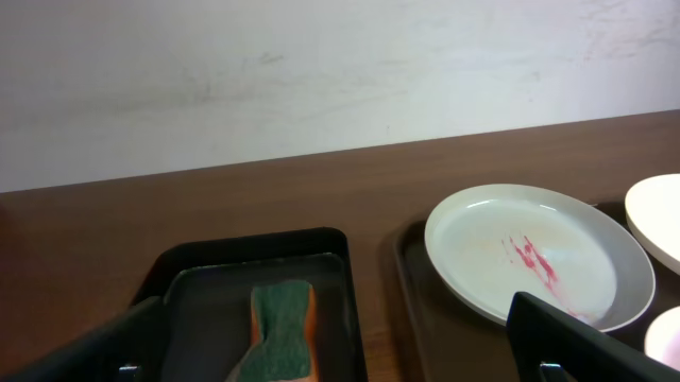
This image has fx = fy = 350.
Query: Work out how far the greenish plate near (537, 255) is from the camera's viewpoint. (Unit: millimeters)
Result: Roughly 334 mm
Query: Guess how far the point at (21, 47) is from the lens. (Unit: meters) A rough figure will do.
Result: Roughly 0.50 m
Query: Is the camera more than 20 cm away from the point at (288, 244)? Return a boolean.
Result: True
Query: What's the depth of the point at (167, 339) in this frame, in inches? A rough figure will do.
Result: Roughly 4 in
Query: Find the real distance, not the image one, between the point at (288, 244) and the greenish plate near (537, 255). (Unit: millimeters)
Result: Roughly 249 mm
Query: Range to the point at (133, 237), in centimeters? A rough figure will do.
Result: Roughly 45 cm
